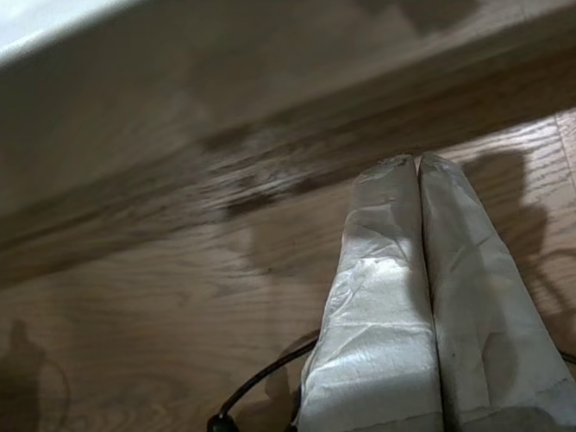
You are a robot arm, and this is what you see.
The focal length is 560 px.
**I'd like the distance from the camera to the spot at pixel x=306, y=256. Report lengths in cm. Digits only.**
72.0

**Please tell me the depth of the spot at pixel x=517, y=169 as seen from the camera. Report lengths in cm. Digits only.**
60.2

**What is the depth value of the spot at pixel x=8, y=367? Report lengths in cm. Digits only.**
94.7

**I'd like the distance from the camera to the spot at pixel x=274, y=404. Report lengths in cm. Digits only.**
77.5

**How far into the scene is the spot at pixel x=140, y=332, counting from the camera? Report lengths in cm. Digits only.**
83.9

**The spot at pixel x=259, y=411 — depth? Report lengths in cm. Digits only.**
78.6

**Say the depth of the spot at pixel x=457, y=153. Report lengths in cm. Digits only.**
62.5

